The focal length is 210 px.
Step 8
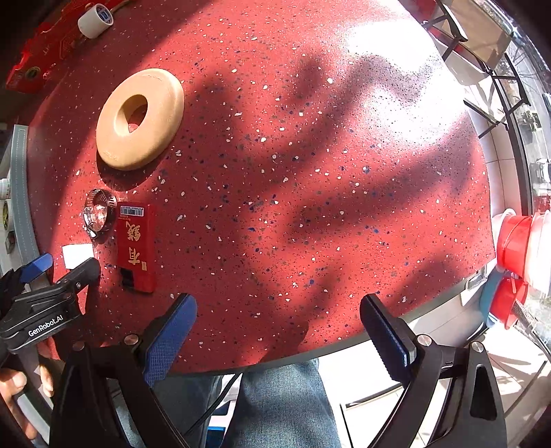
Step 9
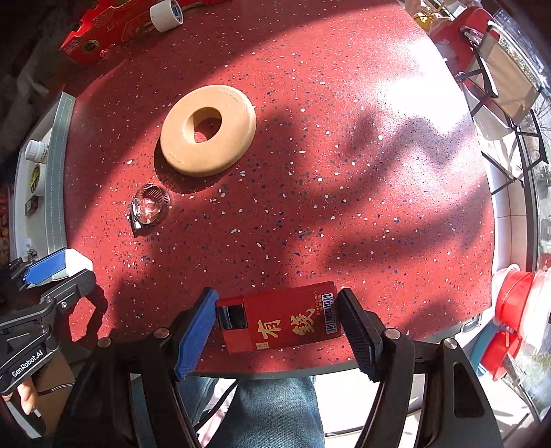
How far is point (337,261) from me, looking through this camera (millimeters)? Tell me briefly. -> 163 millimetres.
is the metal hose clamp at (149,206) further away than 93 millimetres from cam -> yes
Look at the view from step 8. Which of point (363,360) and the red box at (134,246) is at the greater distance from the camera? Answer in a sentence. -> It's point (363,360).
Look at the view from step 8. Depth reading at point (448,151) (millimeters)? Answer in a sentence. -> The camera is 129 millimetres from point (448,151).
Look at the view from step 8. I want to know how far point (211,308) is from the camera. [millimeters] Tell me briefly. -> Approximately 150 millimetres.
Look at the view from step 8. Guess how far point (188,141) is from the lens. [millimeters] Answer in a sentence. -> That's 131 millimetres.
